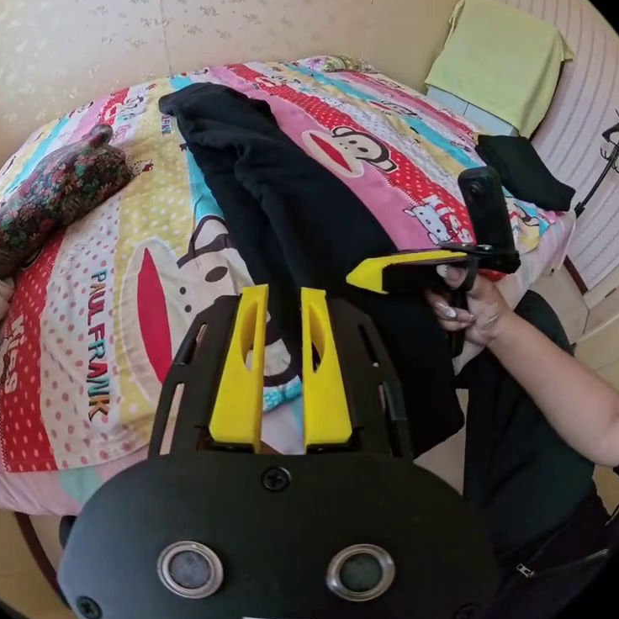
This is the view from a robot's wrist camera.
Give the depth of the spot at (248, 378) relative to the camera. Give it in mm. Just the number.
77
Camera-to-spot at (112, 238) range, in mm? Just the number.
244
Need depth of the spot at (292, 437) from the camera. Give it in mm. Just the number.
196
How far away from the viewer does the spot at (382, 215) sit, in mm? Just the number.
337
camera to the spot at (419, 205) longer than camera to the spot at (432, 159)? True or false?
False.
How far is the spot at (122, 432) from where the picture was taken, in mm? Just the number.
145
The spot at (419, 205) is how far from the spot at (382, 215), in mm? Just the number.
84
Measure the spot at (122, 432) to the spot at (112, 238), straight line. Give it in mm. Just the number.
255
